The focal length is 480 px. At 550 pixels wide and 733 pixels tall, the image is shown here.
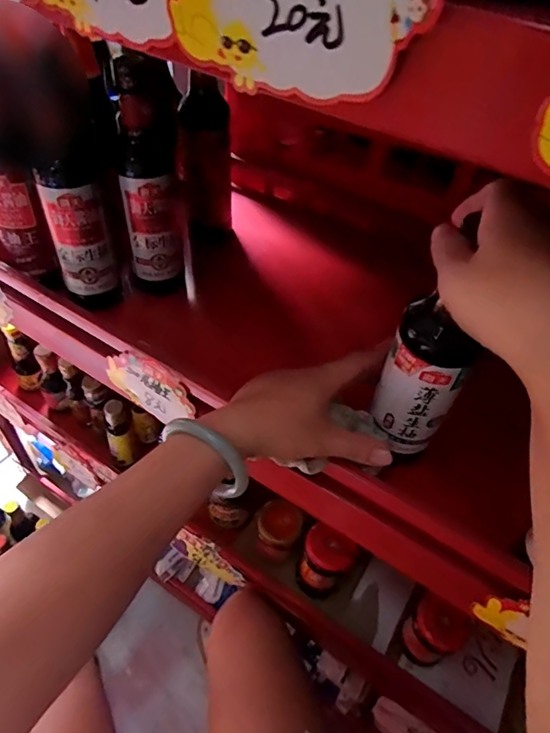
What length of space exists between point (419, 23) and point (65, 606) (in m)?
0.342

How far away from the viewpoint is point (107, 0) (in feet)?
0.800

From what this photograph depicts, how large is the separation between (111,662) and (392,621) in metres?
0.637

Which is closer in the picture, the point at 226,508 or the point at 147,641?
the point at 226,508

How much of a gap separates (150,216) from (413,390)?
33.4cm

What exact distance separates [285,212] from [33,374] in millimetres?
549

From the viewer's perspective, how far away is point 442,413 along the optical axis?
0.394 metres

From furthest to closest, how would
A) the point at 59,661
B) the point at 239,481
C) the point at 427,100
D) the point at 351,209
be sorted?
1. the point at 351,209
2. the point at 239,481
3. the point at 59,661
4. the point at 427,100

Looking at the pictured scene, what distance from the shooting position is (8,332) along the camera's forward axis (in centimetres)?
82.4

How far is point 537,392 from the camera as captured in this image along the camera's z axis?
0.214 metres

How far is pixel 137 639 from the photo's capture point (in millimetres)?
1011

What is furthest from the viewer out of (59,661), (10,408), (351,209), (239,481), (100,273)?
(10,408)

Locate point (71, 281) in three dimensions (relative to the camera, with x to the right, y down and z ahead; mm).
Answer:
(-226, -95, 535)

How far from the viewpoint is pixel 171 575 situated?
3.353 feet

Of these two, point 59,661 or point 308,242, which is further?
point 308,242

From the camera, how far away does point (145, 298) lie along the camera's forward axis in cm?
60.8

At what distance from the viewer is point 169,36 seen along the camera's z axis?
239mm

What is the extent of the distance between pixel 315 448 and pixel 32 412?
0.701 metres

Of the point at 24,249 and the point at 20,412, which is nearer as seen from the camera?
the point at 24,249

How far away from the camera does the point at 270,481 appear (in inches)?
17.94

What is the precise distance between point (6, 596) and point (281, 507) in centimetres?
47.2

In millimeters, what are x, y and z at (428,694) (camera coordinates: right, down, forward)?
(238, 511, 748)

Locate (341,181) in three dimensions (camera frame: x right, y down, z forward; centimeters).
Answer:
(9.7, -27.0, 70.2)
